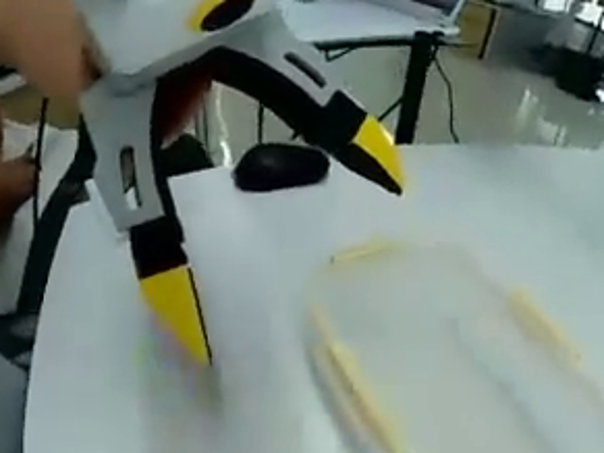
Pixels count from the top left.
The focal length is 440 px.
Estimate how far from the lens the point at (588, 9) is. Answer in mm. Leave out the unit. 3760
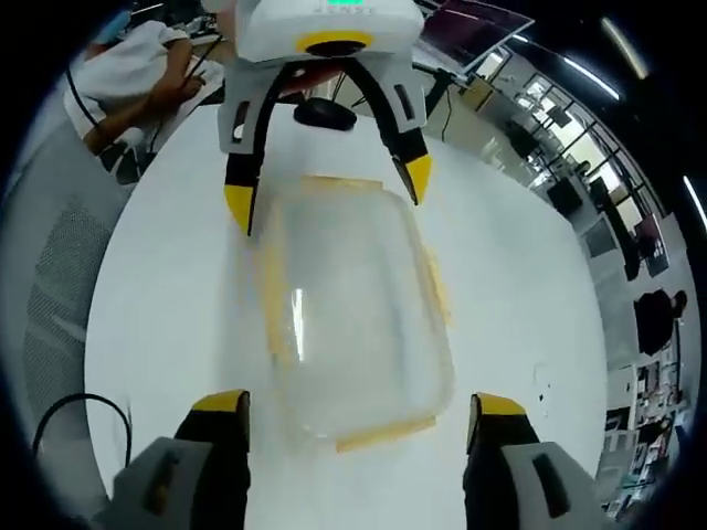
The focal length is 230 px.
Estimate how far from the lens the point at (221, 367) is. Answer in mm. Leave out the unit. 157
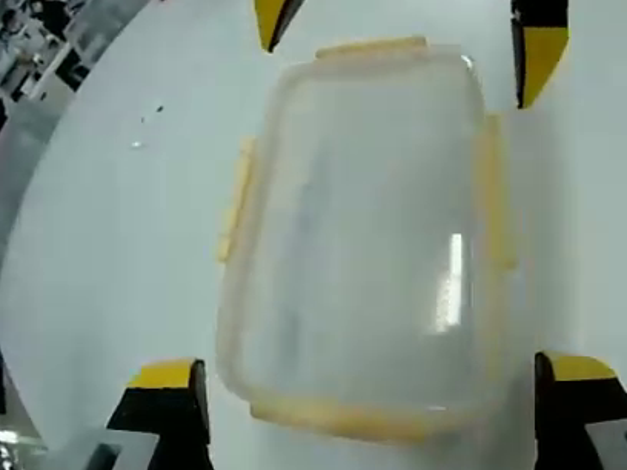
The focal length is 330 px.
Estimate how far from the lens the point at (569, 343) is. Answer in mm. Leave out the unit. 125
